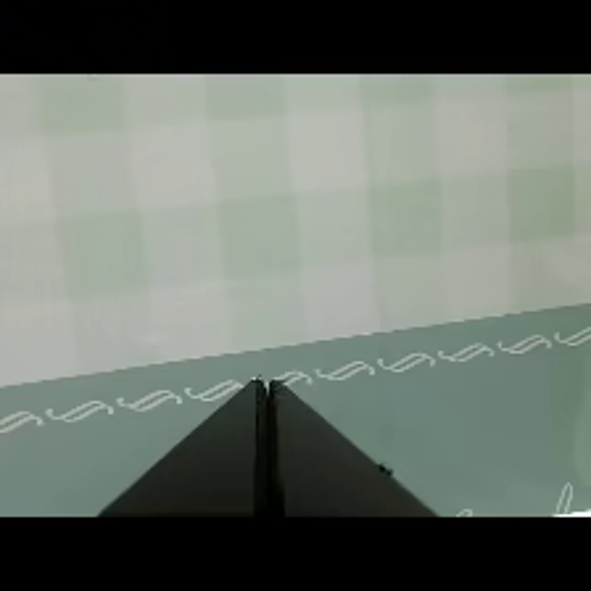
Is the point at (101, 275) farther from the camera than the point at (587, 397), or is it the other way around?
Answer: The point at (587, 397) is deeper.
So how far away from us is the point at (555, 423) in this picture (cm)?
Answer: Roughly 37 cm from the viewpoint.
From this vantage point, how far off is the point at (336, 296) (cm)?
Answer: 34 cm from the camera.
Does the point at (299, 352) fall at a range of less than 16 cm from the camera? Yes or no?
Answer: No
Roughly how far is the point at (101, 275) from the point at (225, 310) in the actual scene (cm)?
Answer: Best guess: 6 cm.
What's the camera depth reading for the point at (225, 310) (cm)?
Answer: Estimated at 33 cm.
